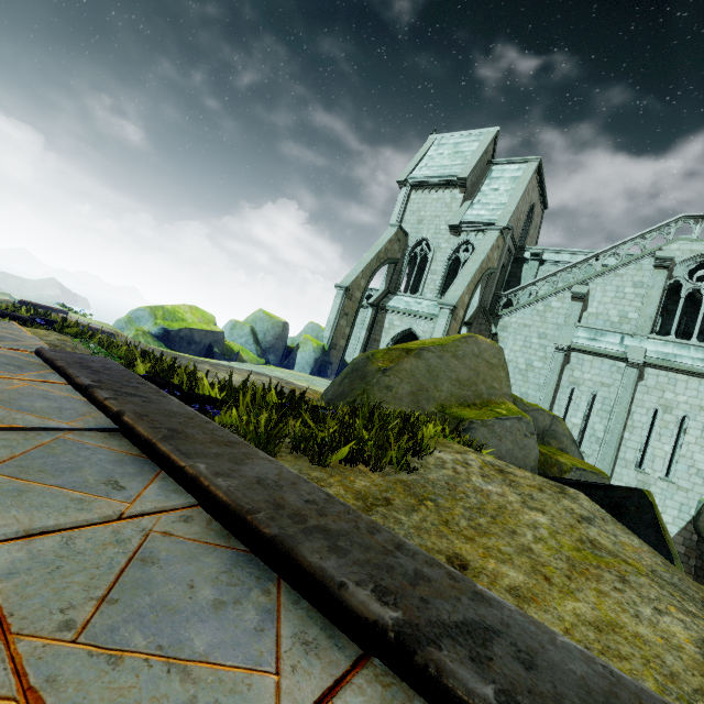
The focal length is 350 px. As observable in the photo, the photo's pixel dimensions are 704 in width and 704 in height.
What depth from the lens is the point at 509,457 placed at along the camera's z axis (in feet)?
26.8

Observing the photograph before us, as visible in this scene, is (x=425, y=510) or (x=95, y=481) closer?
(x=95, y=481)

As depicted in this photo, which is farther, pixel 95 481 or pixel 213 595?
pixel 95 481

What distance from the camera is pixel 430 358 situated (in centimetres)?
947

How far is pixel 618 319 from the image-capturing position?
18.7 metres

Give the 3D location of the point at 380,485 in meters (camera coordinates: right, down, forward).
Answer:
(0.26, 1.22, 3.22)

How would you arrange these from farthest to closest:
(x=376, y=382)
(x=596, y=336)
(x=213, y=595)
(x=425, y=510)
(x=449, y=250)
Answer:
(x=449, y=250) → (x=596, y=336) → (x=376, y=382) → (x=425, y=510) → (x=213, y=595)

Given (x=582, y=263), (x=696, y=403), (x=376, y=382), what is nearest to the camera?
(x=376, y=382)

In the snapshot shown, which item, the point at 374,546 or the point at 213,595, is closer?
the point at 213,595

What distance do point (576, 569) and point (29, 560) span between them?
3.19m

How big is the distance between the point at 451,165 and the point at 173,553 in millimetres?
29066

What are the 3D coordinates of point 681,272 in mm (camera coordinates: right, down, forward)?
(16584, -4014, 17719)

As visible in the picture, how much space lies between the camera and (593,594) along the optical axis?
7.66ft

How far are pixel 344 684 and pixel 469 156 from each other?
29764 mm

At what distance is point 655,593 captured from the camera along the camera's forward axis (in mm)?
2484

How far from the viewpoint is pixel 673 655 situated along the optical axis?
197 centimetres

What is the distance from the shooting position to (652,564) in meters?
2.96

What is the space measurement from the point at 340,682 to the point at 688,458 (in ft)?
69.0

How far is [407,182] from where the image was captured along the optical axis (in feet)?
86.8

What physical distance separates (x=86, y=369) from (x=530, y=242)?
31.7 m

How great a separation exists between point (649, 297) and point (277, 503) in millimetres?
22530

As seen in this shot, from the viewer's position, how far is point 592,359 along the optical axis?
1816 cm

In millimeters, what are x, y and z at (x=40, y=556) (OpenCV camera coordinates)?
(-1095, 717, 1236)
